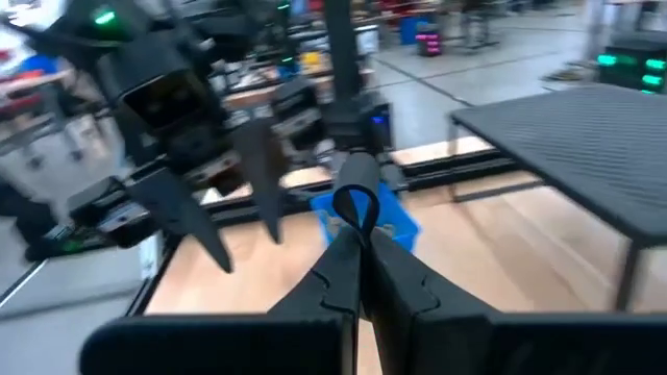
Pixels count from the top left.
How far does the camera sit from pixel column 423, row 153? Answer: About 0.74 m.
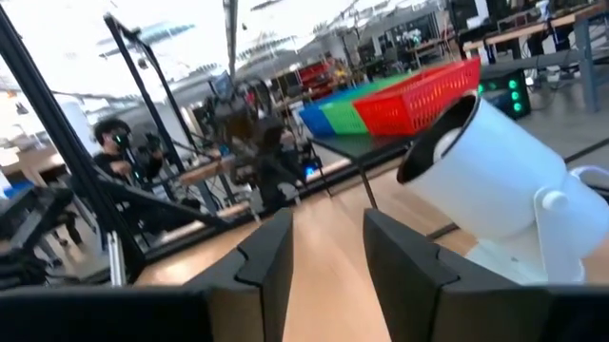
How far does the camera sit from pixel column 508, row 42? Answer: About 3.41 m.
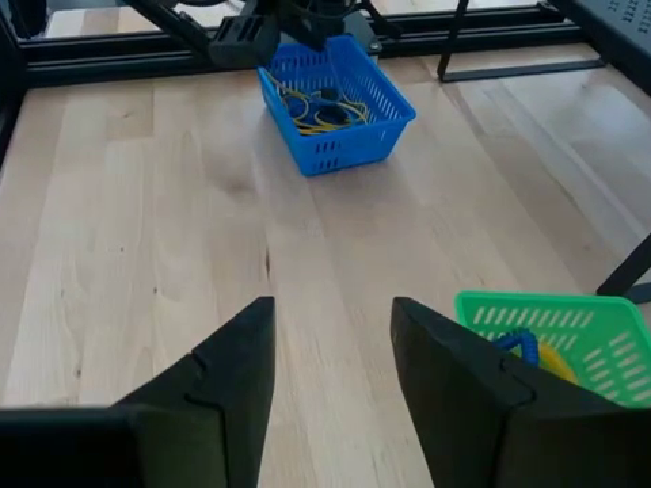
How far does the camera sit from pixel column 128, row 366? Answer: About 0.29 m.
